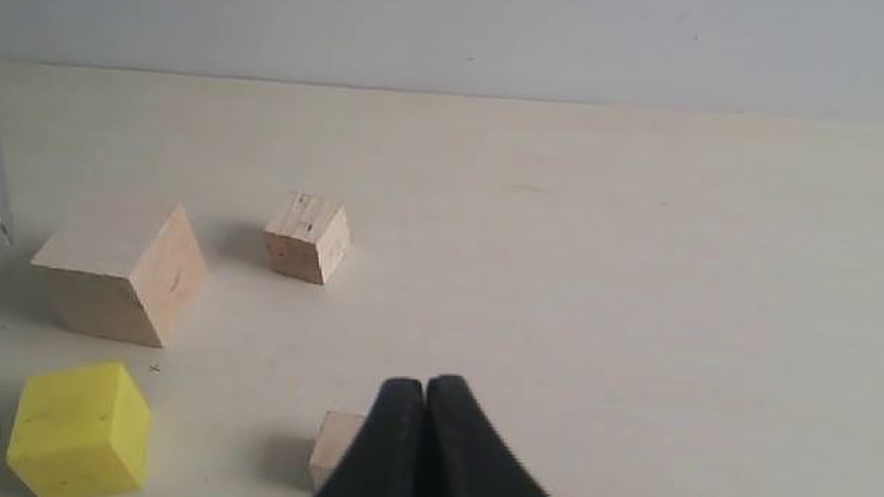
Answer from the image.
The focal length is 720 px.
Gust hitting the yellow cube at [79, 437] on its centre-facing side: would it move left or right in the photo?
Left.
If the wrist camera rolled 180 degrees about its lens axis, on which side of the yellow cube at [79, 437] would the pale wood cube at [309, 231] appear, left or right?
Left.
